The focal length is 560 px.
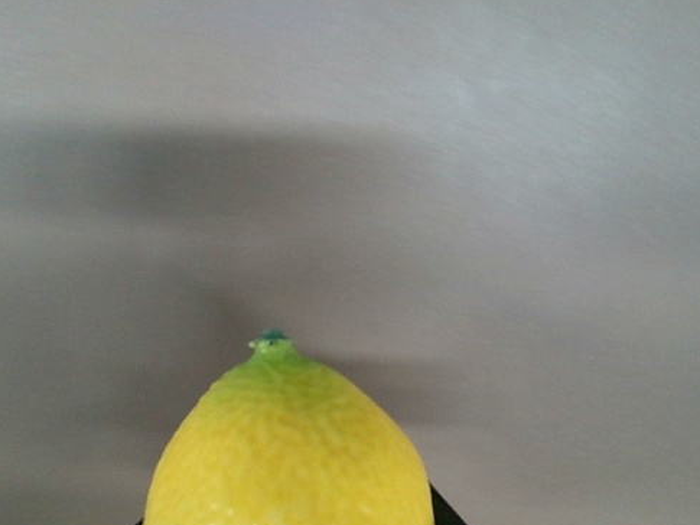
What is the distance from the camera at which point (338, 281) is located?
0.215 m

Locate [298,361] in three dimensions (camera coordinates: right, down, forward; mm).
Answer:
(-11, 21, 116)

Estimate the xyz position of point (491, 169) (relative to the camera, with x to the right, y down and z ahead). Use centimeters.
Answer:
(5.1, -3.4, 20.5)

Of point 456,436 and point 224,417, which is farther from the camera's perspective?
point 456,436

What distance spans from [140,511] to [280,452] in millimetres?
182

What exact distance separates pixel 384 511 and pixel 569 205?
151 millimetres

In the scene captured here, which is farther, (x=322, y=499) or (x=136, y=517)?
(x=136, y=517)

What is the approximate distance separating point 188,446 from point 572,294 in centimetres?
16.3

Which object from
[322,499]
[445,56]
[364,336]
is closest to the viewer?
[322,499]

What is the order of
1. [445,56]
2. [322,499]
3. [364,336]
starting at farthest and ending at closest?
[364,336] > [445,56] > [322,499]

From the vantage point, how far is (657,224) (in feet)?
0.682

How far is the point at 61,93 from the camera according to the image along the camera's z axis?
0.663 ft

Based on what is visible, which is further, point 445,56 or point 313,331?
point 313,331

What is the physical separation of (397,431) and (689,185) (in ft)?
0.526

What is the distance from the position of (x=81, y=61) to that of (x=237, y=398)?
0.510 feet

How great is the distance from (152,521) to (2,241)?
0.533 ft

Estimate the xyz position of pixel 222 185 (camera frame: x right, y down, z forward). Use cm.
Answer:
(-4.7, -2.8, 20.8)

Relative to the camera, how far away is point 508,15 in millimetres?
194

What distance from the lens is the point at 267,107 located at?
202 millimetres

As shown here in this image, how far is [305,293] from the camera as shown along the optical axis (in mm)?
216

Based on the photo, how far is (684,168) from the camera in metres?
0.204

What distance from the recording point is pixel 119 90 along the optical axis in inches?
7.93

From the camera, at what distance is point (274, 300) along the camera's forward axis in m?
0.217
